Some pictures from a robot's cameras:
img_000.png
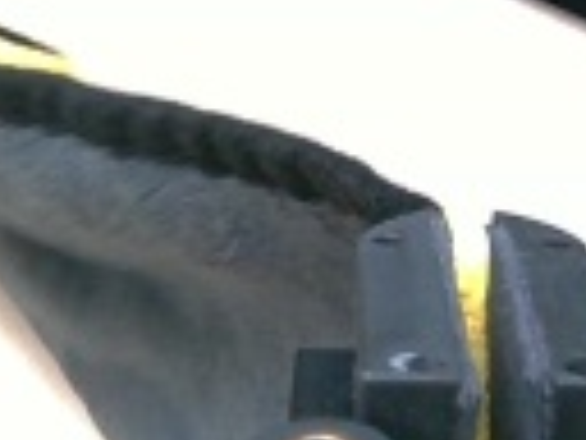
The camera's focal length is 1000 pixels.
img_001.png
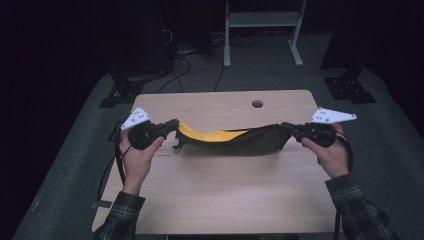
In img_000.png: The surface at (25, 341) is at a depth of 14.2 inches.
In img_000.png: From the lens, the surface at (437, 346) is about 2.9 inches away.
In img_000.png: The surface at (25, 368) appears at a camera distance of 13.8 inches.
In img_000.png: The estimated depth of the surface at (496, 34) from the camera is 20.7 inches.
